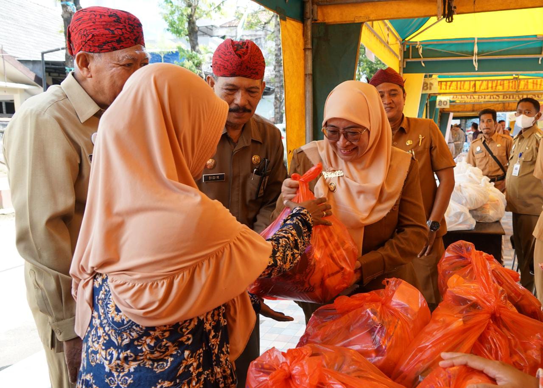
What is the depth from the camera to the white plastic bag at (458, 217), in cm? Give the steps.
Opposite edges: (445, 219), (475, 219)
Physical span across the view ≈ 26.1 cm
Apparent span = 475 - 445 = 30 px
Focal length ≈ 460 px
Depth = focal length * physical span / apparent span = 460 * 26.1 / 30 = 400.2 cm
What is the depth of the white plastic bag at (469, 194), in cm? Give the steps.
Opposite edges: (450, 197), (488, 197)
Physical span across the view ≈ 34.3 cm
Apparent span = 488 - 450 = 38 px
Depth = focal length * physical span / apparent span = 460 * 34.3 / 38 = 415.2 cm
